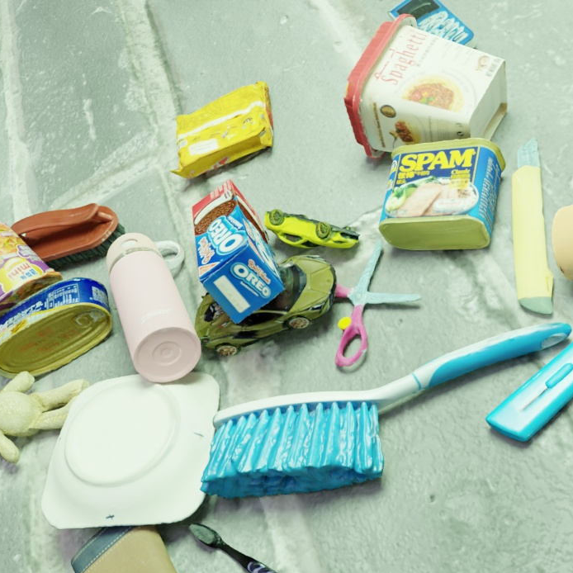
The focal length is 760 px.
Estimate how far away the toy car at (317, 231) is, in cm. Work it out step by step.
Edge pixels: (263, 220), (357, 243)
Physical span parallel to the image plane ≈ 9.5 cm
Span in pixels = sqrt((357 - 263)^2 + (243 - 220)^2) = 97 px
Depth = focal length * physical span / span in pixels = 760 * 9.5 / 97 = 74.4 cm
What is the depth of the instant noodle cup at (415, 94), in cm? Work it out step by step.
Edge pixels: (346, 86), (506, 86)
Physical span parallel to the image plane ≈ 15.3 cm
Span in pixels = 506 - 346 = 160 px
Depth = focal length * physical span / span in pixels = 760 * 15.3 / 160 = 72.7 cm
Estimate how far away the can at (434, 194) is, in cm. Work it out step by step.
Edge pixels: (385, 195), (498, 195)
Physical span parallel to the image plane ≈ 10.2 cm
Span in pixels = 498 - 385 = 113 px
Depth = focal length * physical span / span in pixels = 760 * 10.2 / 113 = 68.6 cm
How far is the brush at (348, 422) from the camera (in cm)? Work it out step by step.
Edge pixels: (214, 430), (570, 334)
Physical span parallel to the image plane ≈ 29.9 cm
Span in pixels = sqrt((570 - 214)^2 + (430 - 334)^2) = 369 px
Depth = focal length * physical span / span in pixels = 760 * 29.9 / 369 = 61.6 cm
